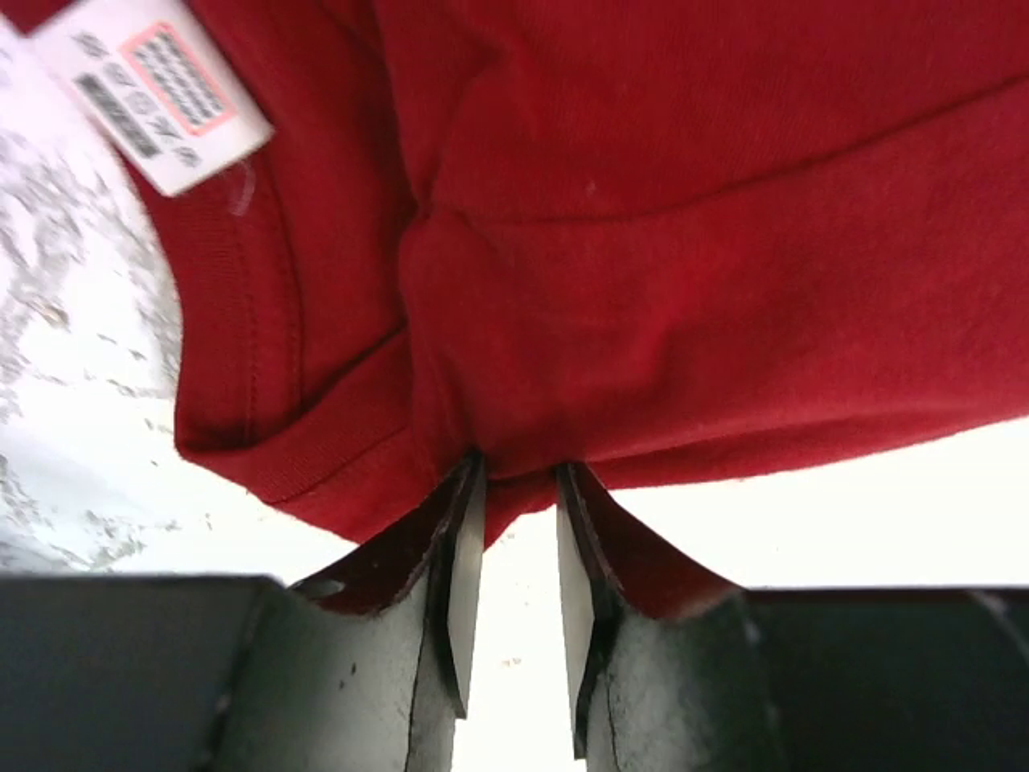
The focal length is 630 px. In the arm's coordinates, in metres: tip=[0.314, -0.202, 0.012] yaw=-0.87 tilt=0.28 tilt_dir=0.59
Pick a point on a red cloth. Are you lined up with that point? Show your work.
Red cloth: pixel (698, 240)
Going straight down, the gripper lands at: (516, 467)
Gap right in the picture ≈ 0.034 m
Gap up in the picture ≈ 0.056 m
Picture right, in the arm's axes = (cos(yaw), sin(yaw)) = (cos(-0.87), sin(-0.87)) = (0.645, -0.764)
Picture up, in the arm's axes = (-sin(yaw), cos(yaw)) = (0.764, 0.645)
Move = gap right × picture right + gap up × picture up = 0.034 × (0.645, -0.764) + 0.056 × (0.764, 0.645) = (0.065, 0.010) m
Goal = tip + move = (0.314, -0.202) + (0.065, 0.010) = (0.379, -0.192) m
Distance to move = √(0.065² + 0.010²) = 0.066 m
Lined up (within 0.02 m)? 0.066 ≥ 0.02, so no
